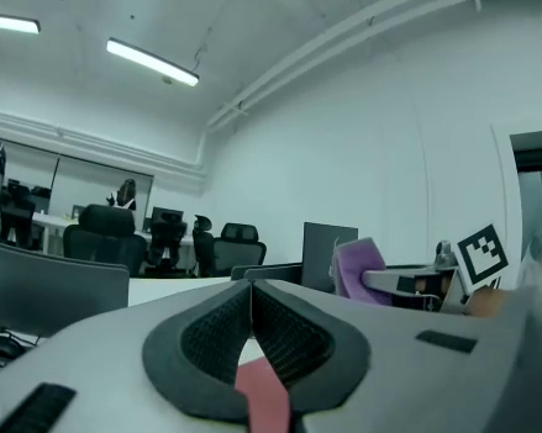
In terms of distance from the camera, does the spot at pixel (282, 16) exceed the spot at pixel (188, 217)?
no
Distance of the spot at pixel (88, 115) relative to the spot at pixel (401, 210)?
Looks like 420 cm.
Which object lies further away from the lens, the spot at pixel (382, 65) or the spot at pixel (95, 111)?
The spot at pixel (95, 111) is further away.
Which one's nearer, the spot at pixel (201, 109) or the spot at pixel (401, 210)?
I'd say the spot at pixel (401, 210).
Checking: how far is the spot at pixel (88, 115) from my camera right now?
187 cm from the camera.
distance the spot at pixel (201, 109) and the spot at pixel (188, 217)
Around 220 cm, point to point.
